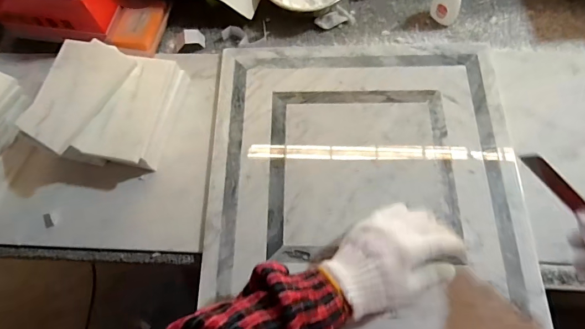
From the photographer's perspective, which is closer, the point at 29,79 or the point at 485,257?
the point at 485,257

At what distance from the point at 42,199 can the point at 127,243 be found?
0.131 m

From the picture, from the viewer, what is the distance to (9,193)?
51.1 cm

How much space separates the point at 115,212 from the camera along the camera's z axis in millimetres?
519

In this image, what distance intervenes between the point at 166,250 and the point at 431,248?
32.1cm

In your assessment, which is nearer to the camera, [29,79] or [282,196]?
[282,196]

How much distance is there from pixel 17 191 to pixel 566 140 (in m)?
0.730

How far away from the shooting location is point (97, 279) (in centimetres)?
123.6

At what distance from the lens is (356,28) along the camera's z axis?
61.5 centimetres

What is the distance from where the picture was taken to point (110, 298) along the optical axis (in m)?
1.210

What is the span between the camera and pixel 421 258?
39.8cm

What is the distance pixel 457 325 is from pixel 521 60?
38.2cm

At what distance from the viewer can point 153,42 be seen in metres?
0.586

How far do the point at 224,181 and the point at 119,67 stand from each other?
0.656 feet

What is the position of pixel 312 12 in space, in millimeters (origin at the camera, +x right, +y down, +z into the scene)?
(33, -244, 613)

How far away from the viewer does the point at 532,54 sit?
573 mm

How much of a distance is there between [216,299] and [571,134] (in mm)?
505

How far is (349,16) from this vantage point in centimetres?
61.1

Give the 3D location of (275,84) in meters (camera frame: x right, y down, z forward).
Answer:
(-0.025, -0.117, 0.560)

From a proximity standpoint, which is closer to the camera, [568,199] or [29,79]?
[568,199]

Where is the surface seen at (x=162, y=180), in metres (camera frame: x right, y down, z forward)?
(-0.175, 0.022, 0.522)

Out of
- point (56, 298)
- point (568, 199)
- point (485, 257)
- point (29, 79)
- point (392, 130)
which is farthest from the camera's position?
point (56, 298)

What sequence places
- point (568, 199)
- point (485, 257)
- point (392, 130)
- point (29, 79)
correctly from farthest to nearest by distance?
point (29, 79), point (392, 130), point (485, 257), point (568, 199)
